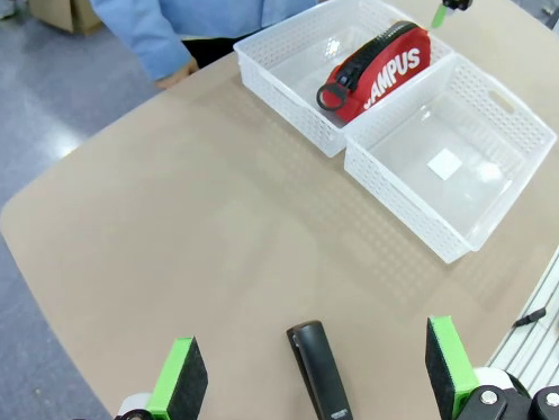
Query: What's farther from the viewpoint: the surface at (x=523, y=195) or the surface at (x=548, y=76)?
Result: surface at (x=548, y=76)
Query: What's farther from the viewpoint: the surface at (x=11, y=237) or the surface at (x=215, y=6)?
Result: surface at (x=215, y=6)
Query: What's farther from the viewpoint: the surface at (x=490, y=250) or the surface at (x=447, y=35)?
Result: surface at (x=447, y=35)
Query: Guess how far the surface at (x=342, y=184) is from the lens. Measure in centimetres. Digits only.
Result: 54.4
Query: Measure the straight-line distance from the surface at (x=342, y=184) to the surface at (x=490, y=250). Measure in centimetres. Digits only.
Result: 22.8
